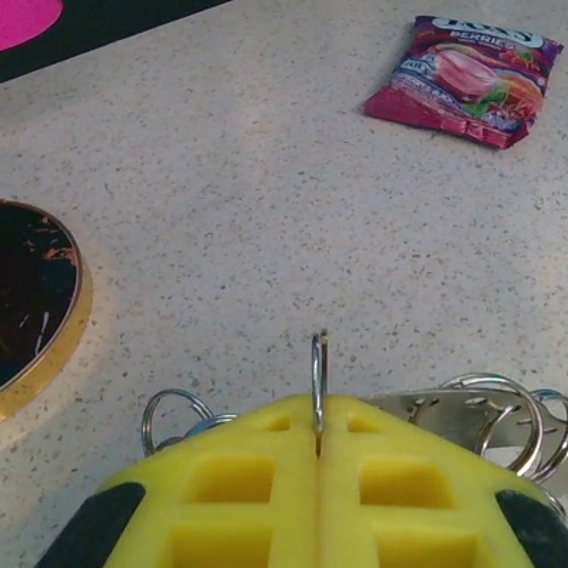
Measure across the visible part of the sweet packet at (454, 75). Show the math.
True span ≈ 11.3 cm
Edges: (400, 62), (542, 97)
Apparent span = sqrt((542 - 400)^2 + (97 - 62)^2) = 146 px
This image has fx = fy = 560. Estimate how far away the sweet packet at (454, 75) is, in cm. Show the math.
Distance from the camera = focal length * true span / apparent span = 560 * 11.3 / 146 = 43.3 cm
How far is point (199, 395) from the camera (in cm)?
29.2
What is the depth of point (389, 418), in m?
0.08
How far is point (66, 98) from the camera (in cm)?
46.5
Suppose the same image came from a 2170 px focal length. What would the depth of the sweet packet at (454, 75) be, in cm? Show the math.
Distance from the camera = focal length * true span / apparent span = 2170 * 11.3 / 146 = 168.0 cm
